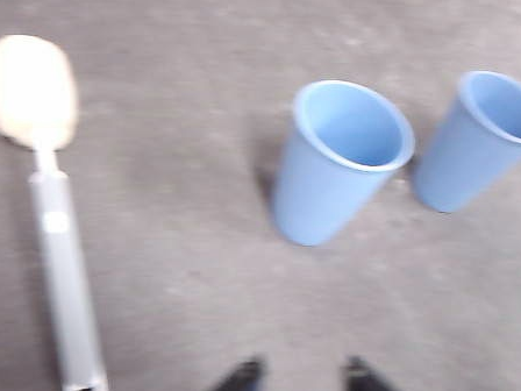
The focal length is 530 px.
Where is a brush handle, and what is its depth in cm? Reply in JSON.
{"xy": [79, 355], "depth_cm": 30.7}
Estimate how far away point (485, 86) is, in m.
0.448
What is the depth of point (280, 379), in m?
0.353
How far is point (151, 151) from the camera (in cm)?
42.6
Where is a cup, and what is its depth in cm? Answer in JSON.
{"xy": [351, 139], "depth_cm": 40.4}
